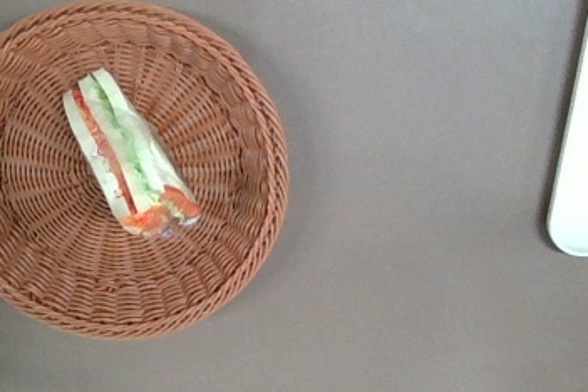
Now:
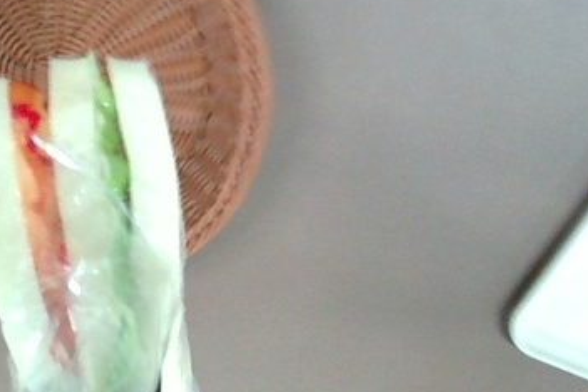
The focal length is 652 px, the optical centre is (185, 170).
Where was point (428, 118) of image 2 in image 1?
[409, 93]
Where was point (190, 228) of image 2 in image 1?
[256, 239]
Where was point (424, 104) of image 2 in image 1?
[402, 84]
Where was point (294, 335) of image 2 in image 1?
[377, 308]
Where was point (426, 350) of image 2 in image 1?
[491, 283]
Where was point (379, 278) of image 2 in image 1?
[426, 235]
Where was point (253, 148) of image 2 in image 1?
[282, 159]
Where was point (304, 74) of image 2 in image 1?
[301, 95]
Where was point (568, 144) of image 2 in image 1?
[527, 73]
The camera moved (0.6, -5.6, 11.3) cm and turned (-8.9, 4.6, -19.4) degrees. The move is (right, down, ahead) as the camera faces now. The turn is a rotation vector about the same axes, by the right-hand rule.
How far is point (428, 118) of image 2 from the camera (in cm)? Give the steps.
Match in image 1: (409, 93)
Lens distortion: small
With the camera's turn undone = (409, 93) rotated by (8.9, -4.6, 19.4) degrees = (386, 64)
Parallax in y = 64 - 118 = -54 px
Pixels from centre = 64 - 170 = -106 px
Depth = (focal length * move down - pixels from centre * move ahead) / parallax = (652 * (-5.6) - (-106) * 11.3) / (-54) = (-3651.2 - (-1197.8)) / (-54) = -2453.4 / (-54) = 45.4 cm
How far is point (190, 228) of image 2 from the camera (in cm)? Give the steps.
Match in image 1: (256, 239)
Lens distortion: small
With the camera's turn undone = (256, 239) rotated by (8.9, -4.6, 19.4) degrees = (194, 150)
Parallax in y = 150 - 228 = -78 px
Pixels from centre = 150 - 170 = -20 px
Depth = (focal length * move down - pixels from centre * move ahead) / parallax = (652 * (-5.6) - (-20) * 11.3) / (-78) = (-3651.2 - (-226)) / (-78) = -3425.2 / (-78) = 43.9 cm
